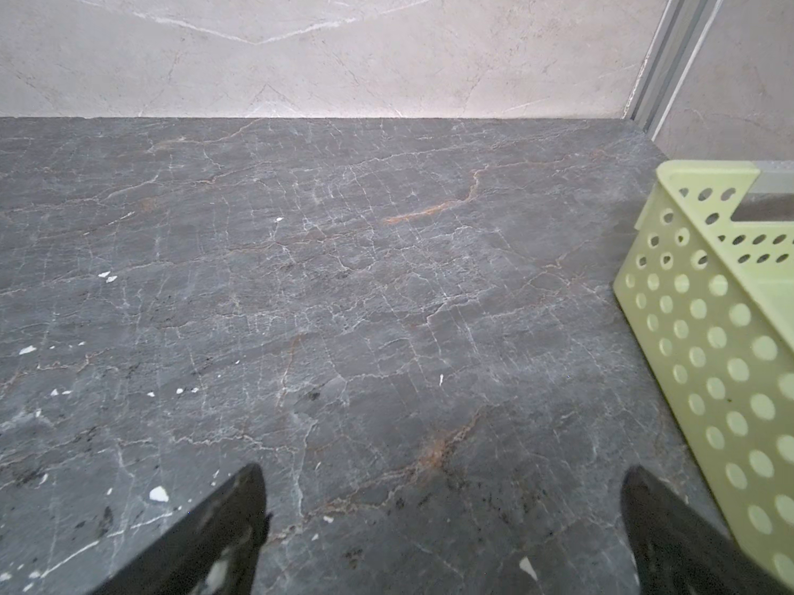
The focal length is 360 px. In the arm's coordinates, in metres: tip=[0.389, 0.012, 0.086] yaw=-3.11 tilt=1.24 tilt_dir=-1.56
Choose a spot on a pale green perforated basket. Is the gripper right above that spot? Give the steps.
Pale green perforated basket: pixel (732, 343)
Where the gripper would land: (431, 543)
Error right in the image: about 0.123 m
Error up in the image: about 0.054 m
Image right, in the arm's axes = (cos(yaw), sin(yaw)) = (cos(-3.11), sin(-3.11)) = (-1.000, -0.032)
Image up, in the arm's axes = (-sin(yaw), cos(yaw)) = (0.032, -1.000)
Move = error right * image right + error up * image up = 0.123 * (-1.000, -0.032) + 0.054 * (0.032, -1.000) = (-0.121, -0.058) m
Goal = tip + move = (0.389, 0.012) + (-0.121, -0.058) = (0.268, -0.046) m
Length of the move = sqrt((-0.121)^2 + (-0.058)^2) = 0.134 m
Lined up (within 0.02 m)? 0.134 >= 0.02, so no
